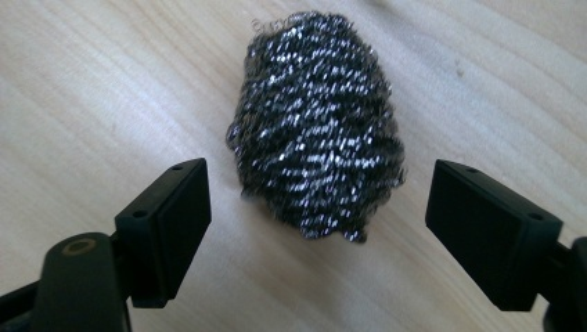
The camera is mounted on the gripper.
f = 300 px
Prompt: I need the actual distance from point column 452, row 223 to point column 483, row 15, not the on-screen one.
Response: 3.4 in

Prompt: nearer the camera? point column 452, row 223 or point column 504, row 28
Response: point column 452, row 223

Prompt: Give me the depth of point column 130, row 15.
Response: 4.7 in

Prompt: What's the 3D distance point column 130, row 15 to point column 382, row 231?
Response: 5.4 in

Prompt: is point column 483, row 15 closer than 9 in to the camera
Return a boolean.
Response: true

Prompt: What's the range from the camera to point column 382, row 231?
Response: 5.1 in

Prompt: Please tell me the depth of point column 569, row 17 as seen from the camera.
Response: 4.6 in

